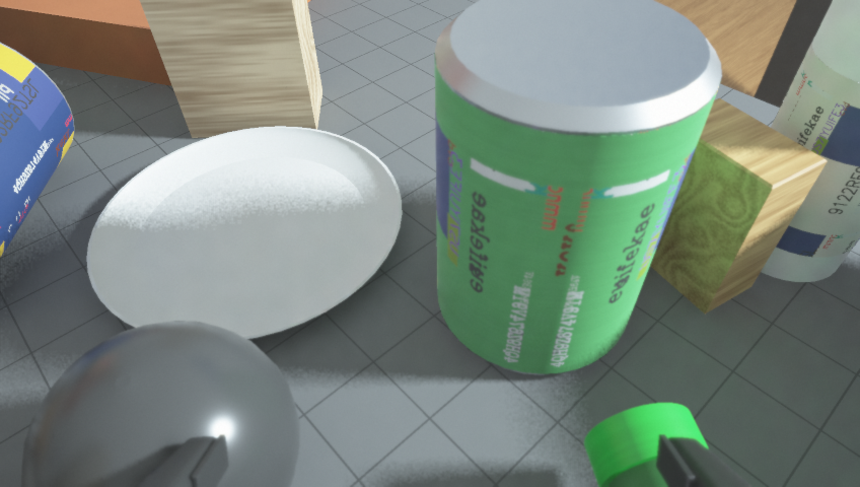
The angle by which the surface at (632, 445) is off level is 33°.
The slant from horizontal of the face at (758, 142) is 0°.
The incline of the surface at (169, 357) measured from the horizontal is 23°.
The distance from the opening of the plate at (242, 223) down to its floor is 0.3 in.
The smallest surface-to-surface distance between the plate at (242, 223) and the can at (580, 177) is 0.9 in.
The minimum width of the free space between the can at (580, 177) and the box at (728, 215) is 0.6 in.
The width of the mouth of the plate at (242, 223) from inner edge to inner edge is 5.1 in.
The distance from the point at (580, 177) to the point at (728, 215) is 3.4 in.
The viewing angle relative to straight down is 44°.
